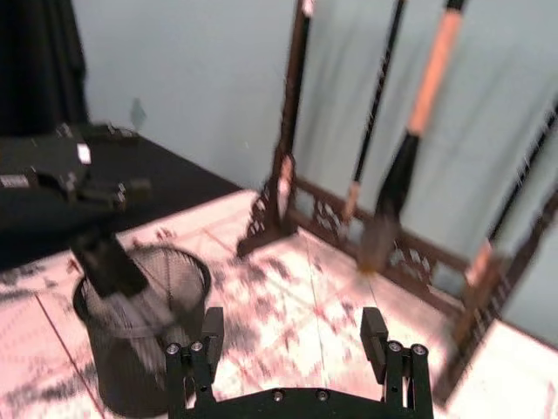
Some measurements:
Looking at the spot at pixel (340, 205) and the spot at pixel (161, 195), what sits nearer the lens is the spot at pixel (340, 205).
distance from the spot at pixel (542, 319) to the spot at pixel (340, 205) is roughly 24.2 cm
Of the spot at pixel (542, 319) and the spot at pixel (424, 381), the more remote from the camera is the spot at pixel (542, 319).
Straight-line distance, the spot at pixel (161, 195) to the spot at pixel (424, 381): 48.7 cm.
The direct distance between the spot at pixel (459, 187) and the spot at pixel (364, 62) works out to 18.2 cm.
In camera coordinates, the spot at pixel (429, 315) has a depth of 37.1 cm.
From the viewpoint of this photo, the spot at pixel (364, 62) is 40.7 cm away.
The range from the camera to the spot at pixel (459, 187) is 37.7 cm.
